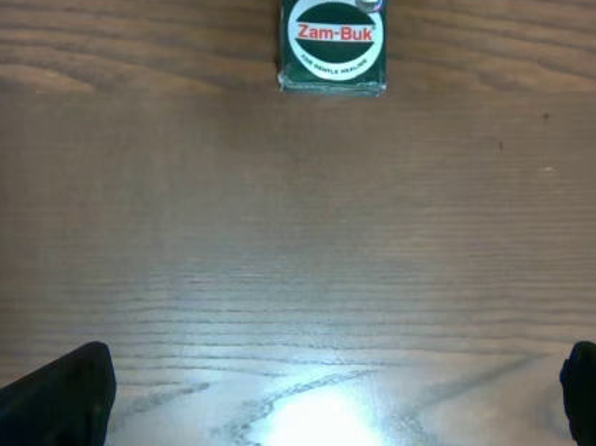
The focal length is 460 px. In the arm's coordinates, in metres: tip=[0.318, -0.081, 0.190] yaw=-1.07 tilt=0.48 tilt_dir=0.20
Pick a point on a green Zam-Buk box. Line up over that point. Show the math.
Green Zam-Buk box: pixel (334, 10)
Where the gripper would land: (285, 259)
Gap right in the picture ≈ 0.025 m
Gap up in the picture ≈ 0.148 m
Picture right, in the arm's axes = (cos(yaw), sin(yaw)) = (cos(-1.07), sin(-1.07)) = (0.480, -0.877)
Picture up, in the arm's axes = (-sin(yaw), cos(yaw)) = (0.877, 0.480)
Move = gap right × picture right + gap up × picture up = 0.025 × (0.480, -0.877) + 0.148 × (0.877, 0.480) = (0.142, 0.049) m
Goal = tip + move = (0.318, -0.081) + (0.142, 0.049) = (0.460, -0.032) m
Length of the move = √(0.142² + 0.049²) = 0.150 m
Lined up before moving (within 0.02 m)? 0.150 ≥ 0.02, so no
